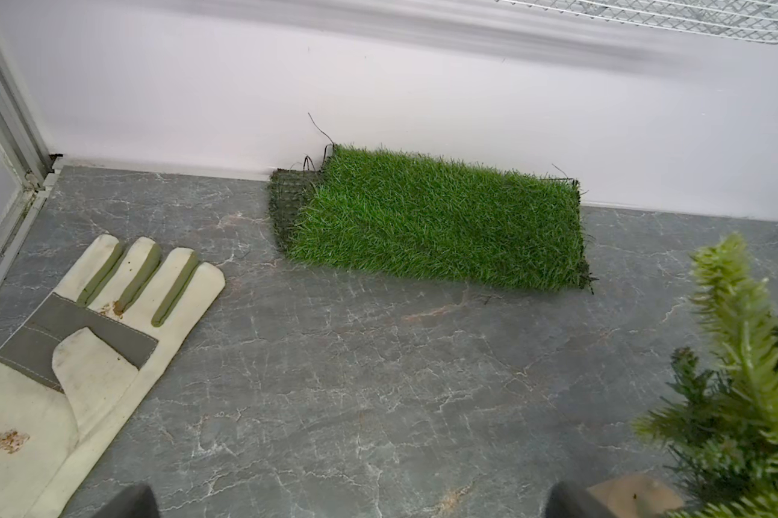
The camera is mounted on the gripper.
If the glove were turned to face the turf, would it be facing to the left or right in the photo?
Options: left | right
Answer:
right
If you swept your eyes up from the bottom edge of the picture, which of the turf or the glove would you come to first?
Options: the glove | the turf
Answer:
the glove
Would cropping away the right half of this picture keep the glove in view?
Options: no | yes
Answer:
yes
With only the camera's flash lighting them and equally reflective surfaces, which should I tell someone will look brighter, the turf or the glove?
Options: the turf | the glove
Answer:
the glove
